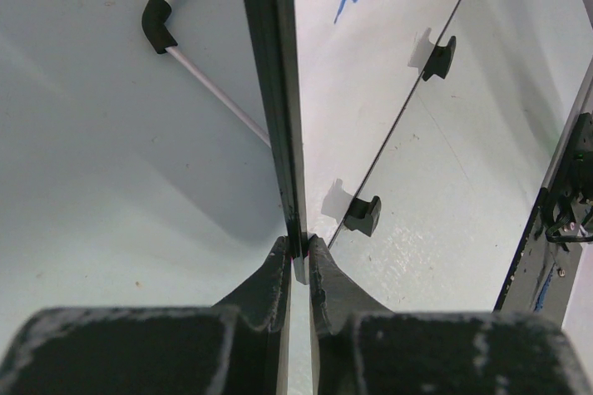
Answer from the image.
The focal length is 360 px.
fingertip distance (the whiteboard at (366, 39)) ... 174 mm.
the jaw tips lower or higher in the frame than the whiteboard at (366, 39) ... Lower.
